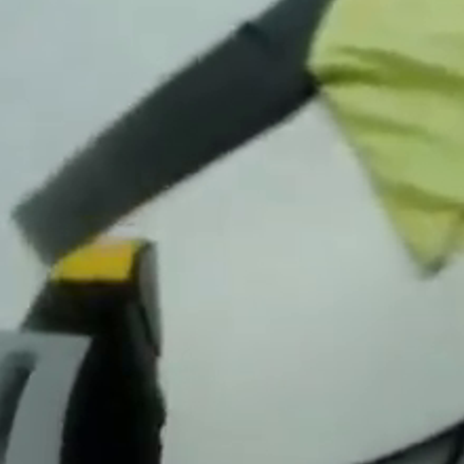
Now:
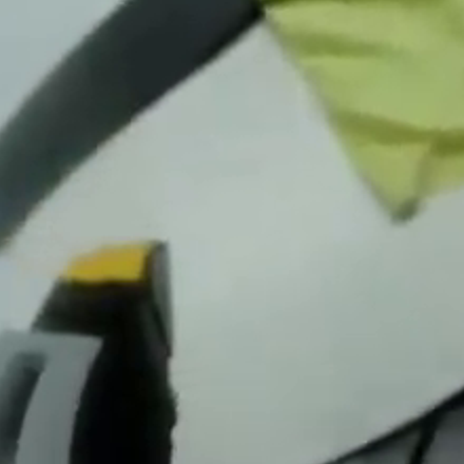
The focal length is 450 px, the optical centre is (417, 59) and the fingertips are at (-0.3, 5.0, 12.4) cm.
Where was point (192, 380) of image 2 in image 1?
[212, 394]
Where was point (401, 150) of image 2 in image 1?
[433, 217]
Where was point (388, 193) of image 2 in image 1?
[420, 251]
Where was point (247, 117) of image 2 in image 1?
[301, 180]
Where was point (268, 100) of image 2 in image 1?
[319, 167]
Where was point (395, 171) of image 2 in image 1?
[427, 234]
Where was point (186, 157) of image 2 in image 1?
[245, 208]
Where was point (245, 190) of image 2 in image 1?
[296, 241]
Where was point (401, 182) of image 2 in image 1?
[432, 243]
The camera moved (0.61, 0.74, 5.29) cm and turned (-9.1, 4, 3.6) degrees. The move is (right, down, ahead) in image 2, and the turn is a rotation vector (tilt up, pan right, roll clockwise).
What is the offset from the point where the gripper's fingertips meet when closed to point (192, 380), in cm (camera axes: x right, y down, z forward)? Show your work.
In image 1: (212, 394)
Lens distortion: too large to triangulate
Estimated depth ≈ 17.5 cm
Right of the camera ≈ -12.2 cm
Down from the camera ≈ 17.6 cm
From the fingertips = (right, down, depth) − fingertips = (-12.2, 17.6, 17.5) − (-0.3, 5.0, 12.4) = (-11.9, 12.6, 5.1) cm
Between the fingers? no
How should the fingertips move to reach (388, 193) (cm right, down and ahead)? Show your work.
In image 1: (420, 251)
Lens distortion: too large to triangulate
Estimated depth ≈ 25.9 cm
Right of the camera ≈ -1.7 cm
Down from the camera ≈ 8.0 cm
From the fingertips = (right, down, depth) − fingertips = (-1.7, 8.0, 25.9) − (-0.3, 5.0, 12.4) = (-1.4, 3.0, 13.5) cm
Between the fingers? no
